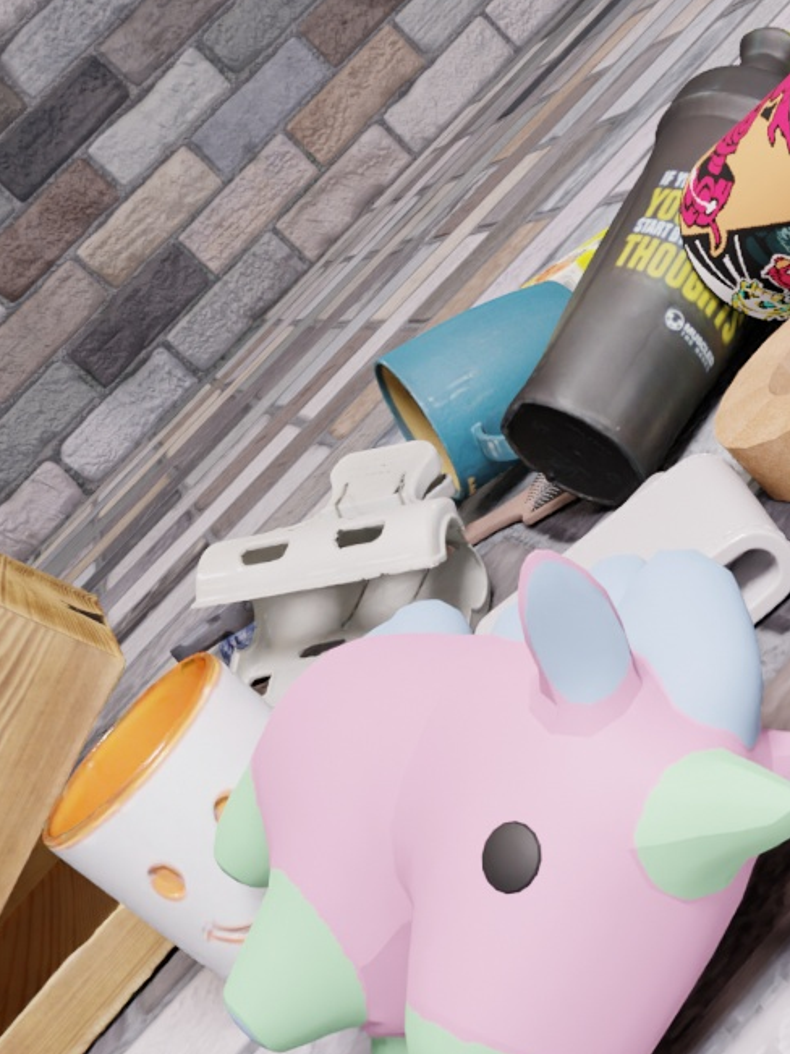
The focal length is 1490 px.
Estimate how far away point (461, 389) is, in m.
0.710
